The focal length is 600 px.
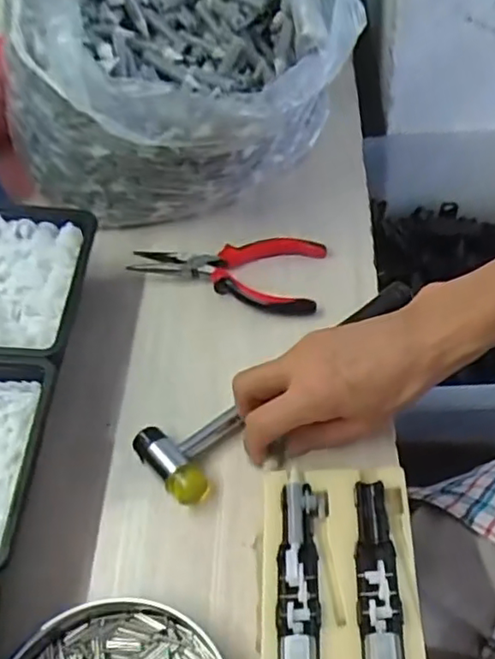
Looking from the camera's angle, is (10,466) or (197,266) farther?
(197,266)

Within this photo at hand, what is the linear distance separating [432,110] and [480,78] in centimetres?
5.8

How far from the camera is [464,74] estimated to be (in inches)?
26.65

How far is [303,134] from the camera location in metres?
0.571

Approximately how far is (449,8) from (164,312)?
43.6 centimetres

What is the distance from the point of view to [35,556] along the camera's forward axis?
362mm

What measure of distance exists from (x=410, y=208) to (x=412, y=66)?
0.162m

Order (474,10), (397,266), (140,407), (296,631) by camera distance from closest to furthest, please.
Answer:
(296,631) < (140,407) < (474,10) < (397,266)

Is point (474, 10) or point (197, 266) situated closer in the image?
point (197, 266)

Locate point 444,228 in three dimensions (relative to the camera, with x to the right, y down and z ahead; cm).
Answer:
(25.4, -12.9, 77.8)

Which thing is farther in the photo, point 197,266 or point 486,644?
point 197,266

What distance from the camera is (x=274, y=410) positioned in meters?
0.368

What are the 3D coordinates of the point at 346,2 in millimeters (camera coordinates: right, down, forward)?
(80, -254, 507)

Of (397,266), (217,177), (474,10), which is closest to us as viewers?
(217,177)

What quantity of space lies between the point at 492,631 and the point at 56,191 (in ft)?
1.654

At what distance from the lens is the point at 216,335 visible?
0.493 meters

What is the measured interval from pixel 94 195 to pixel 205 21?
16.1 cm

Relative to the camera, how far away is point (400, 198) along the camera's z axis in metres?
0.762

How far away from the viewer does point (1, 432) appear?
0.398m

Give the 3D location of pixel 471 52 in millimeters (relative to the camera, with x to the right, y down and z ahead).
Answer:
(239, -290, 662)

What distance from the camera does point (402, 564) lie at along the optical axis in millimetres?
331

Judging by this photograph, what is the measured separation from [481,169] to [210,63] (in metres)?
0.389

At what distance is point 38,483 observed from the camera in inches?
15.61
